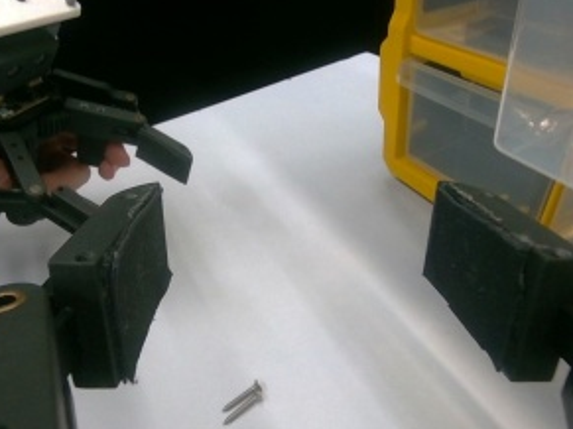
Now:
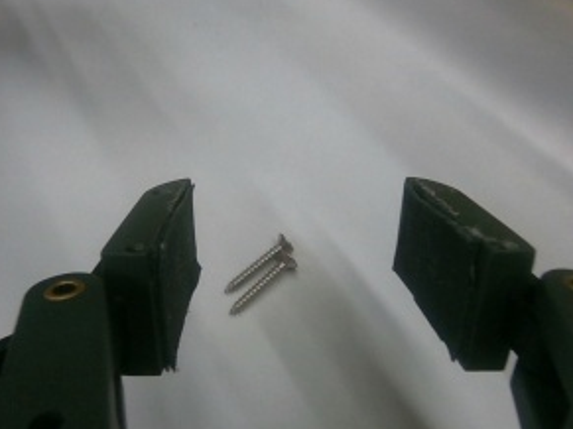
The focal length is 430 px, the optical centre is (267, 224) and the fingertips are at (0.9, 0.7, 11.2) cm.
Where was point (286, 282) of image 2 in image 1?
[256, 407]
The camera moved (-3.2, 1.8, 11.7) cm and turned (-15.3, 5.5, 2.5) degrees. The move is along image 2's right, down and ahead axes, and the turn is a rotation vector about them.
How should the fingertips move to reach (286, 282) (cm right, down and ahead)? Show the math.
In image 1: (256, 407)
Lens distortion: small
With the camera's turn undone = (256, 407) rotated by (15.3, -5.5, -2.5) degrees = (222, 284)
Parallax in x = 222 − 286 = -64 px
Pixels from centre = 222 − 267 = -45 px
Depth = (focal length × move right − pixels from centre × move ahead) / parallax = (430 × (-3.2) − (-45) × 11.7) / (-64) = (-1376 − (-526.5)) / (-64) = -849.5 / (-64) = 13.3 cm
Right of the camera = (x − centre x) × depth / focal length = (286 − 267) × 13.3 / 430 = 0.6 cm
Down from the camera = (y − centre y) × depth / focal length = (282 − 224) × 13.3 / 430 = 1.8 cm
Offset = (right, down, depth) − fingertips = (0.6, 1.8, 13.3) − (0.9, 0.7, 11.2) = (-0.3, 1.1, 2.1) cm
Between the fingers? no
